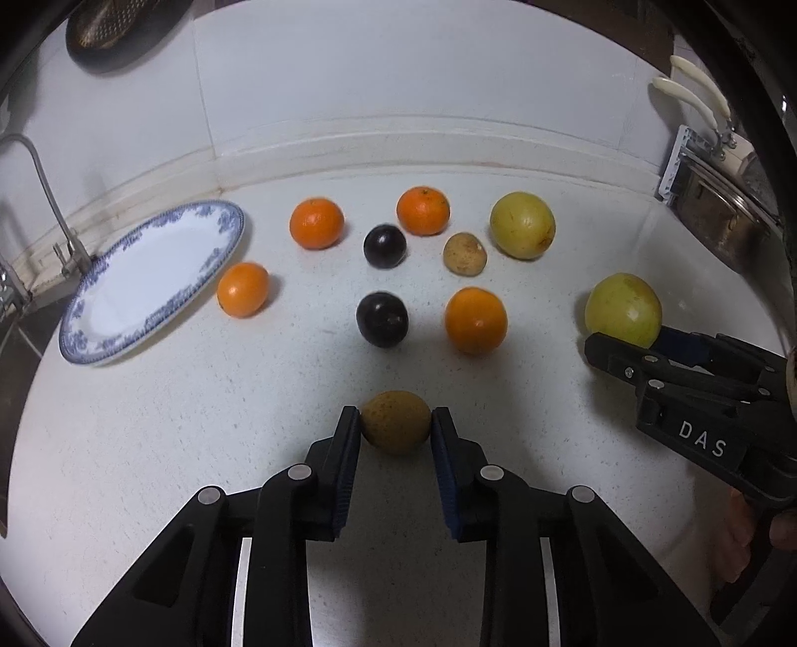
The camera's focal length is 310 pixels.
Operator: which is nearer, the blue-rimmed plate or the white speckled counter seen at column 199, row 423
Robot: white speckled counter
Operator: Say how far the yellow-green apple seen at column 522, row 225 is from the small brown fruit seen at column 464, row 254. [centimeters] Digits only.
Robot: 4.8
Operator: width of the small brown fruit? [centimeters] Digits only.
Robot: 2.8
